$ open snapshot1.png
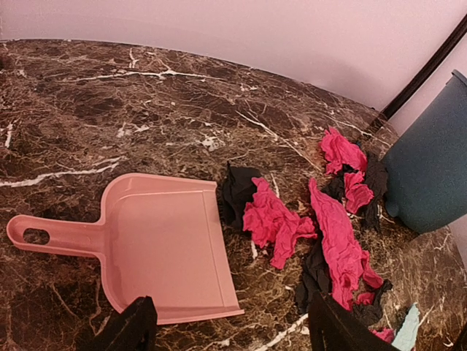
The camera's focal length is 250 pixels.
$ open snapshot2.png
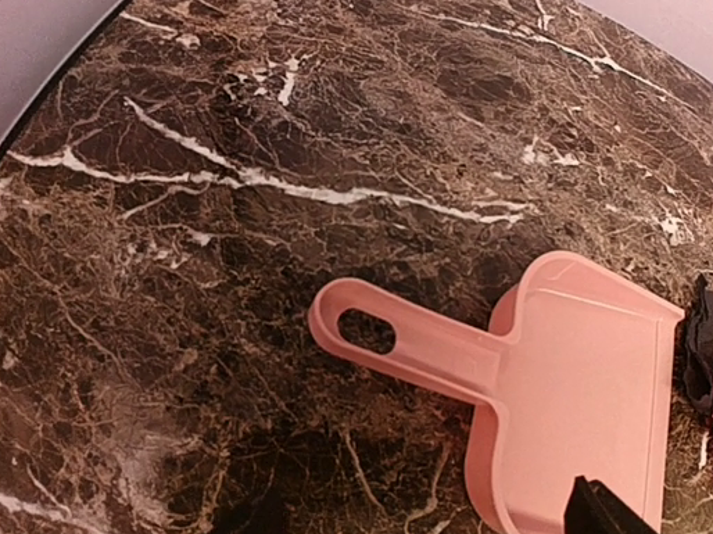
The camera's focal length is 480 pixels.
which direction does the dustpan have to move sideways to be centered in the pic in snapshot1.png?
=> right
